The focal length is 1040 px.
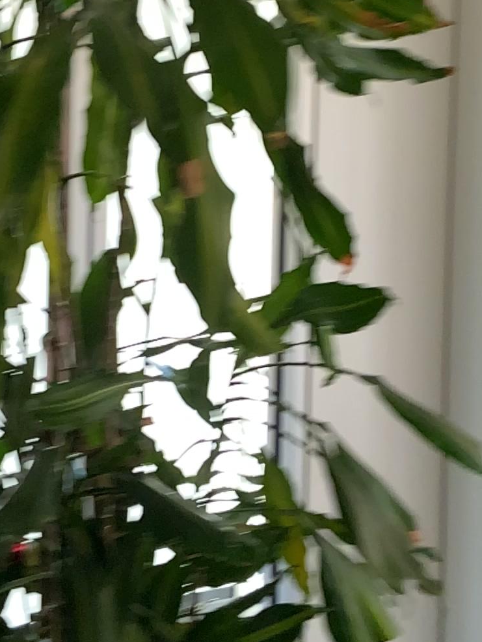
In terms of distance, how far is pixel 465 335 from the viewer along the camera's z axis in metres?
2.15

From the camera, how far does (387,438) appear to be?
2.12 m

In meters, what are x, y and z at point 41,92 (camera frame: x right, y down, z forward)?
(-0.16, -0.18, 0.82)

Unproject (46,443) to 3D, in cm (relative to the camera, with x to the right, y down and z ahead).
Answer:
(-22, 14, 116)

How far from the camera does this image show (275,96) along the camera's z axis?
86 cm

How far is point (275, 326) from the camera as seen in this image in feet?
3.30

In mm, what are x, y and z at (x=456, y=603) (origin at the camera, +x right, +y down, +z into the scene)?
(436, 575, 2137)

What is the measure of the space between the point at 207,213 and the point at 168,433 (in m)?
0.55

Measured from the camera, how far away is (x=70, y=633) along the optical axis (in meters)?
1.08

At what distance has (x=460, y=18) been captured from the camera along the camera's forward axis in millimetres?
2135

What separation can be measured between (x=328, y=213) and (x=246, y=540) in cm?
42

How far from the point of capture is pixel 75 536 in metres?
1.14

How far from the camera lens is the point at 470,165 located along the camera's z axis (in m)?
2.12

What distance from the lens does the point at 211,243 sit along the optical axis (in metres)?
0.79
